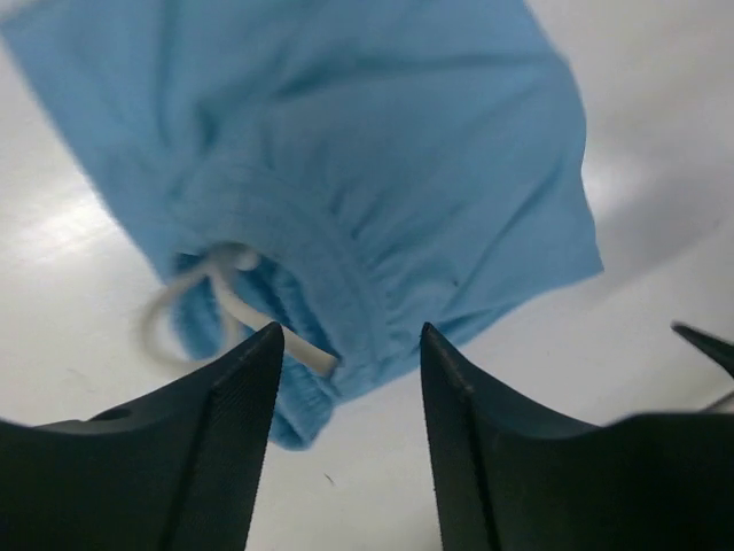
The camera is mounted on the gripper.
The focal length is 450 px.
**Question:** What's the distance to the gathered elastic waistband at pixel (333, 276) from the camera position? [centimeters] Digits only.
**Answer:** 25.8

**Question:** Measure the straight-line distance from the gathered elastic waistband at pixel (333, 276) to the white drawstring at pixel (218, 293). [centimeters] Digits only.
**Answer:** 6.4

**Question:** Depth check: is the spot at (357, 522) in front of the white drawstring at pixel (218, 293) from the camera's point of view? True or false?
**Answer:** false

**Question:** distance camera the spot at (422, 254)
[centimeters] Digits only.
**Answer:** 27.3

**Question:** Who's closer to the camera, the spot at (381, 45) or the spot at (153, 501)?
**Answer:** spot at (153, 501)

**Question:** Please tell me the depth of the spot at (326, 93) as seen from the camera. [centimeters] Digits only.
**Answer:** 23.9

